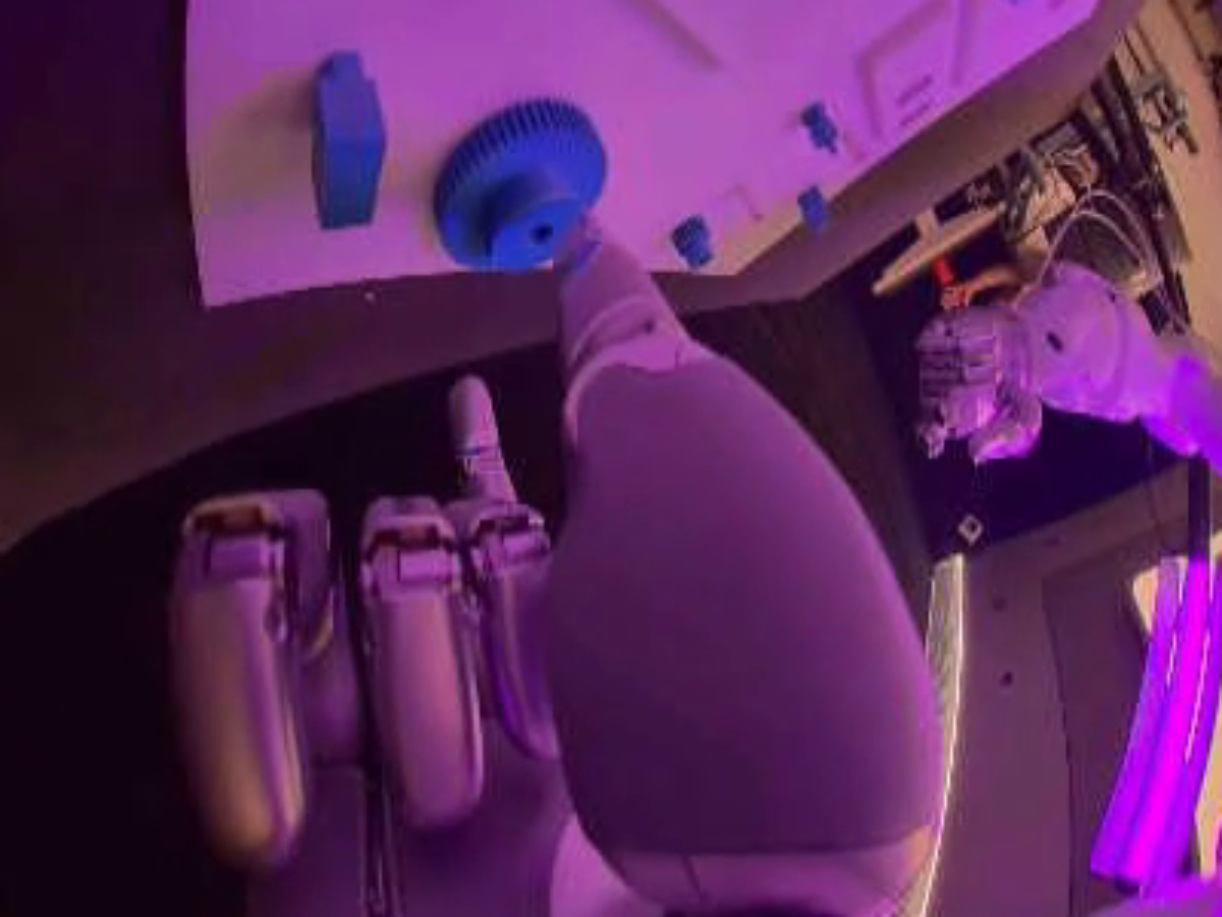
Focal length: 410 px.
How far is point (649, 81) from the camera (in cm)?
11.1
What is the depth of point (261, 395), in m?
0.159
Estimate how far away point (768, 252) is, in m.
0.360
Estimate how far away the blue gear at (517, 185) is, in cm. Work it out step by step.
Physical size ≈ 5.4 cm
Opposite edges: (457, 257), (578, 112)
Size in pixels = √((578 - 457)² + (257 - 112)²) = 189 px
Distance from the camera = focal length · physical size / size in pixels = 410 · 5.4 / 189 = 11.7 cm
